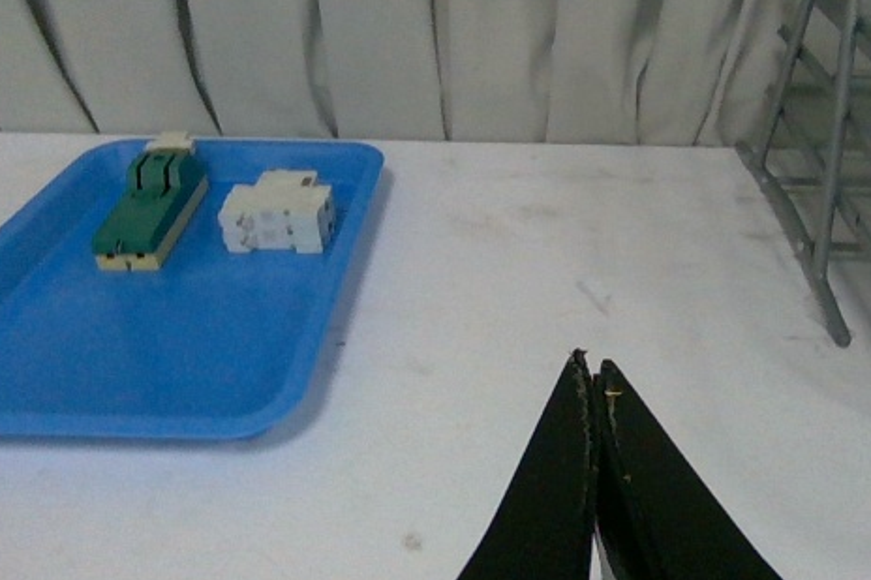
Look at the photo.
Query: Let me check the distance from the white blocky component near x=278, y=214 to the green-and-beige switch near x=151, y=207.
Result: 0.104 m
Query: How far should the jaws open to grab the white blocky component?
Result: 0.081 m
Query: From this photo, how wide is the green-and-beige switch?
Result: 0.054 m
